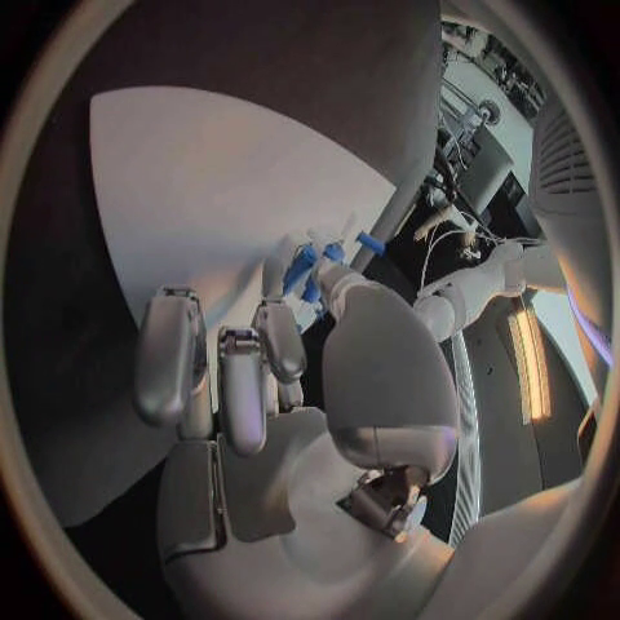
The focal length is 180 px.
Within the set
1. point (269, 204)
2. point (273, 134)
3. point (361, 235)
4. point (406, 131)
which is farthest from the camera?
point (361, 235)

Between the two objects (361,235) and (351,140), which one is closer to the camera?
(351,140)

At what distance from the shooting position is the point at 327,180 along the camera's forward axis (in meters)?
0.122

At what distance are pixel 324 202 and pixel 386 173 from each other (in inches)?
5.37

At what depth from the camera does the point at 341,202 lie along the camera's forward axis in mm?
162

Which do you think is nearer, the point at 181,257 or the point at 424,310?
the point at 181,257

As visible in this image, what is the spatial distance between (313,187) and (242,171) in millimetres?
62

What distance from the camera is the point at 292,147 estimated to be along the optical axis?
0.263ft

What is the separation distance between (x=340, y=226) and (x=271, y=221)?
11.6 cm

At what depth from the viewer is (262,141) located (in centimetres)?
6.6

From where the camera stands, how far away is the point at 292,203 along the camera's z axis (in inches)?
4.43

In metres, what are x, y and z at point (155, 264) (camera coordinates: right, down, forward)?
(-0.071, -0.017, 0.063)

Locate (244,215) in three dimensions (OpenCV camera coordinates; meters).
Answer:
(-0.034, -0.043, 0.089)

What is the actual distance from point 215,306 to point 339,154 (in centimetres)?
13.0

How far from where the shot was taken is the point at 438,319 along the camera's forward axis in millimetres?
293

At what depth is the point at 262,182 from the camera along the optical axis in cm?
8.4

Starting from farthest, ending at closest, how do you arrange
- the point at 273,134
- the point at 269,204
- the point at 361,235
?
1. the point at 361,235
2. the point at 269,204
3. the point at 273,134

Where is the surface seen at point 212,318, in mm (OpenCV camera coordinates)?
(-72, 5, 125)

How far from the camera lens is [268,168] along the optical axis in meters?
0.079

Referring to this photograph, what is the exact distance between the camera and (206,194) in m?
0.064

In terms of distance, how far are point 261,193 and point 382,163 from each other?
169mm

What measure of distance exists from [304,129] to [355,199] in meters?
0.122
